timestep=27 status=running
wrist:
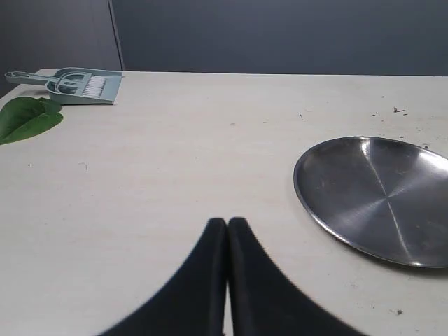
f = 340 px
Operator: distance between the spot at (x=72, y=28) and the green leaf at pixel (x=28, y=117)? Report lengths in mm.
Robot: about 580 millimetres
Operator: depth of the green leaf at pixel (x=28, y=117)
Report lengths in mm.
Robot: about 520 millimetres
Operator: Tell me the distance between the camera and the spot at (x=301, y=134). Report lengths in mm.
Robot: about 490 millimetres
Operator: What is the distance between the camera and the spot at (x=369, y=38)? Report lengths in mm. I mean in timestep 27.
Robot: about 915 millimetres
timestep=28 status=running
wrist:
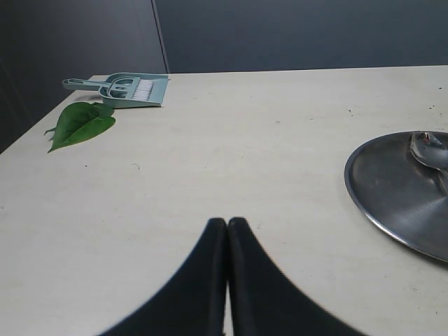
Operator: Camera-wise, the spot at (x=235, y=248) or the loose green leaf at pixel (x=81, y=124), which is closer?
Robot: the spot at (x=235, y=248)
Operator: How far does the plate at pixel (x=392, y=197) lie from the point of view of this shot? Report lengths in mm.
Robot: about 361 millimetres
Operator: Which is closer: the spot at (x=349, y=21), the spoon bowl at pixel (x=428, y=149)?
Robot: the spoon bowl at pixel (x=428, y=149)
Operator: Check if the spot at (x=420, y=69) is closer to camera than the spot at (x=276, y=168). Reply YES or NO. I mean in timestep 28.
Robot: NO
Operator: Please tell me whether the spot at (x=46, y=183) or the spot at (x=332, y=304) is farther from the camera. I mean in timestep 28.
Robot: the spot at (x=46, y=183)
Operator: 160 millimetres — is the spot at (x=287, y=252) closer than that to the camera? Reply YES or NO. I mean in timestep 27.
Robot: NO
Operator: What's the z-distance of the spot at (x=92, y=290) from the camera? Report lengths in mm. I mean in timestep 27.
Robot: about 290 millimetres
